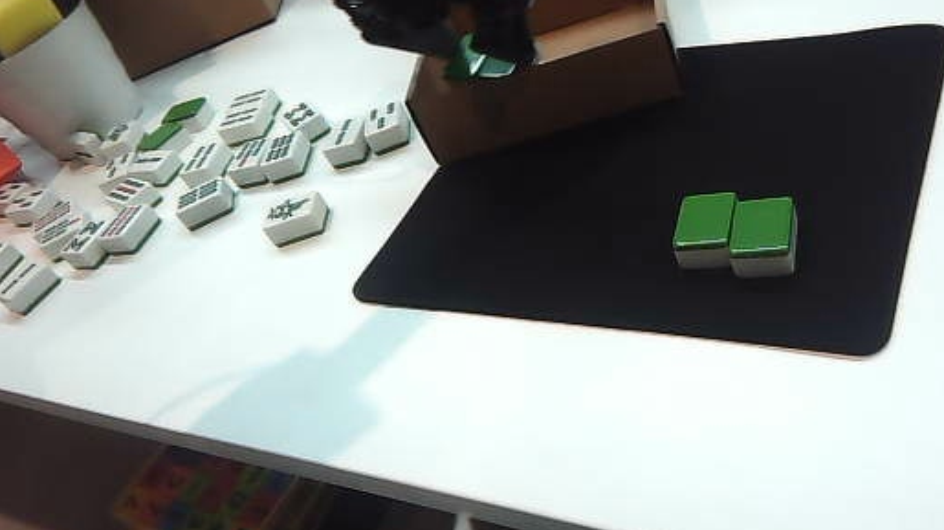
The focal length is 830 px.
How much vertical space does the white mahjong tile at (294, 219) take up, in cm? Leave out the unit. 2.2
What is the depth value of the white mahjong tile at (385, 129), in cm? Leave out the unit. 71.1
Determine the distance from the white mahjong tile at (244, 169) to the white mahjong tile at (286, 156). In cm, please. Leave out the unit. 4.5
